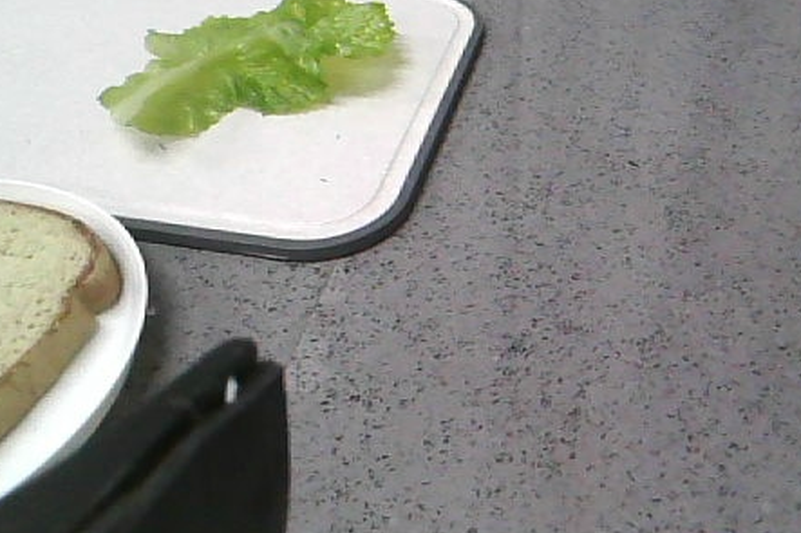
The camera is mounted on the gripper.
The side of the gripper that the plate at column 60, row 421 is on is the left.
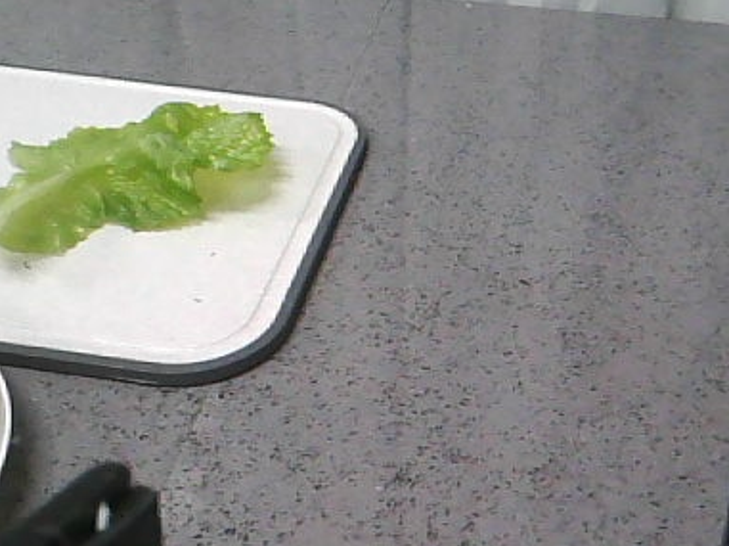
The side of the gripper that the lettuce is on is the left.
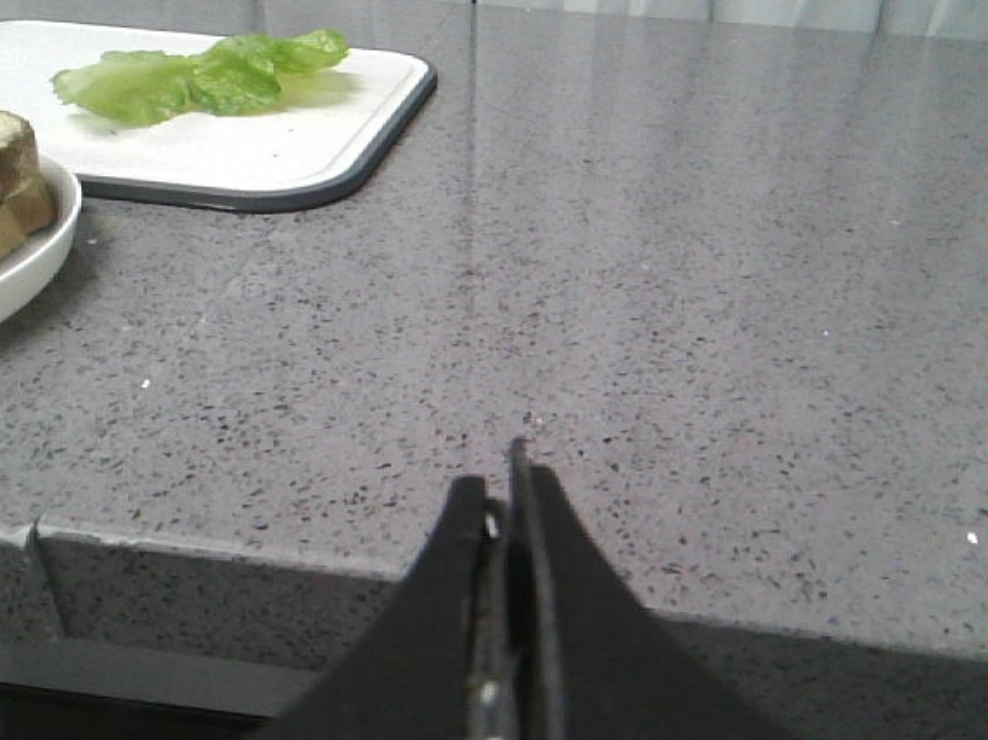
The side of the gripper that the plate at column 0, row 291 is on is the left.
